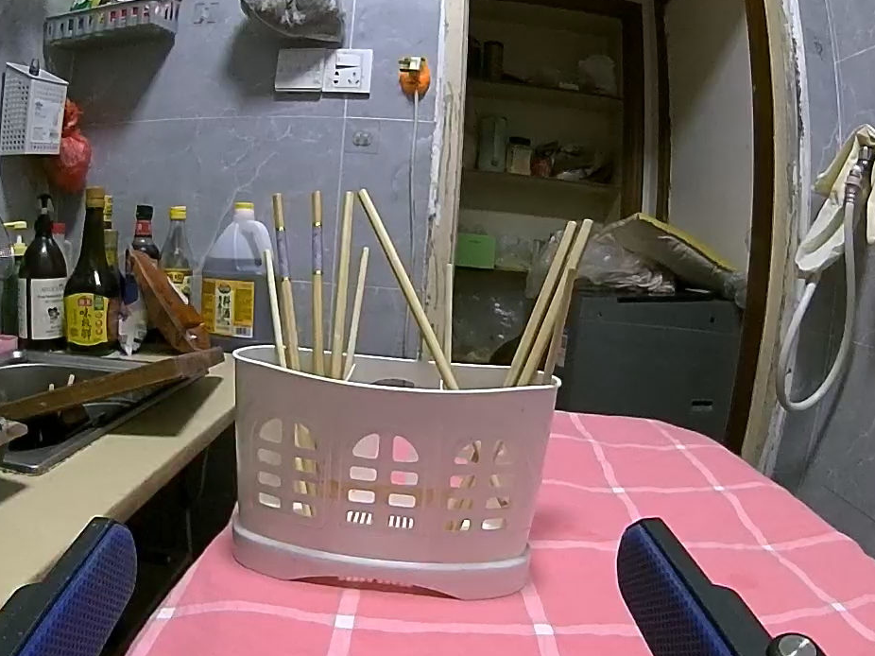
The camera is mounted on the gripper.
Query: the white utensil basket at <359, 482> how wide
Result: Roughly 17.4 cm.
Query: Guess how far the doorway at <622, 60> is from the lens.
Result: Roughly 198.2 cm.
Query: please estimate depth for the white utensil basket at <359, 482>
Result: Roughly 30.9 cm.
